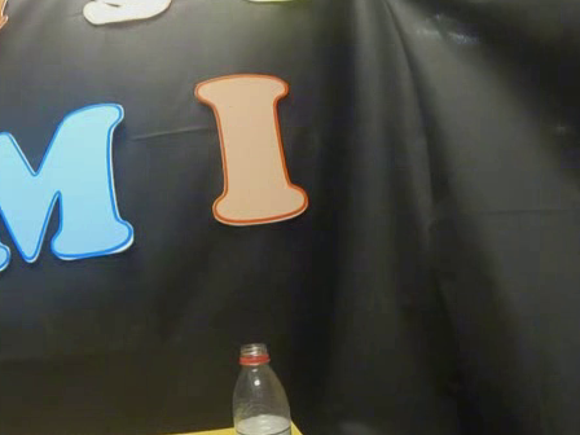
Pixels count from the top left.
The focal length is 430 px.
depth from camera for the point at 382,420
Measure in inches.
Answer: 24.7 in
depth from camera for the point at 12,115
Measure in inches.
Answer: 25.2 in
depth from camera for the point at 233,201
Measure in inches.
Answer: 25.6 in
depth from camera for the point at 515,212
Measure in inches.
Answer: 20.6 in
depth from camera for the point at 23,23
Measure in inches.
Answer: 27.5 in
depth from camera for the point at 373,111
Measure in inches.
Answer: 28.1 in
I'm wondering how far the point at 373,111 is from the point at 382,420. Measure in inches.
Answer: 23.9 in
